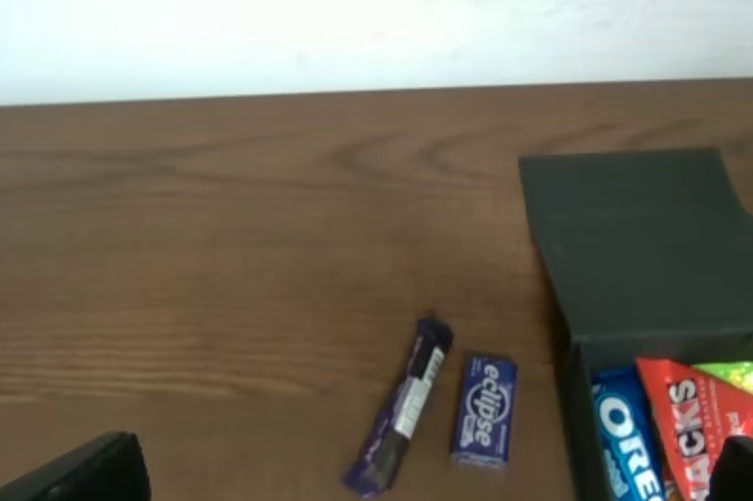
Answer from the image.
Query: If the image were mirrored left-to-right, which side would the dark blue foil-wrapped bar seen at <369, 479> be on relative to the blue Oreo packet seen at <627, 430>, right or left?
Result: Right.
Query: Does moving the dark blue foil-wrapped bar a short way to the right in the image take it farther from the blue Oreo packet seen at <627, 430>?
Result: No.
